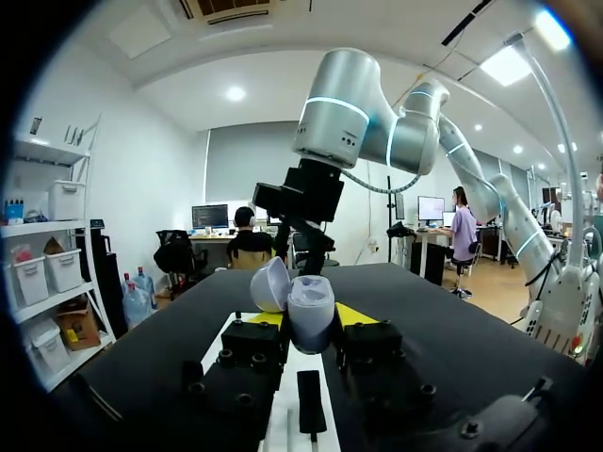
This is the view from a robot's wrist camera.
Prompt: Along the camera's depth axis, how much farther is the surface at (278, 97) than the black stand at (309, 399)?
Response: It's 6.4 feet farther away.

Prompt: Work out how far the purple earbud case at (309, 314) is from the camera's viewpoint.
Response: Somewhere near 0.3 feet.

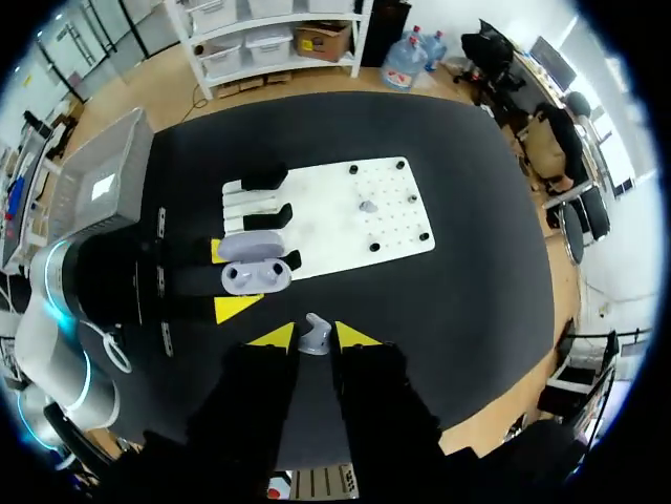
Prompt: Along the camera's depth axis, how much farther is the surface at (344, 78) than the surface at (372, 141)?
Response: It's 3.3 feet farther away.

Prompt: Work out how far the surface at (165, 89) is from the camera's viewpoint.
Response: Somewhere near 4.3 feet.

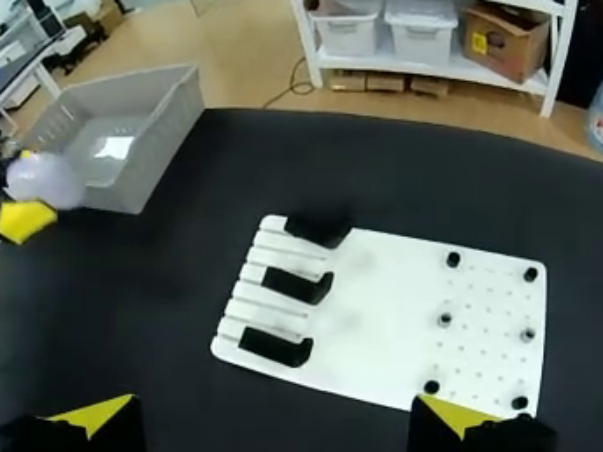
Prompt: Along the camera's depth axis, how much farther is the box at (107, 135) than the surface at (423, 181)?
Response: It's 0.6 feet farther away.

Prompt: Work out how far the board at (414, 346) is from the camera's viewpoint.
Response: Somewhere near 1.0 feet.

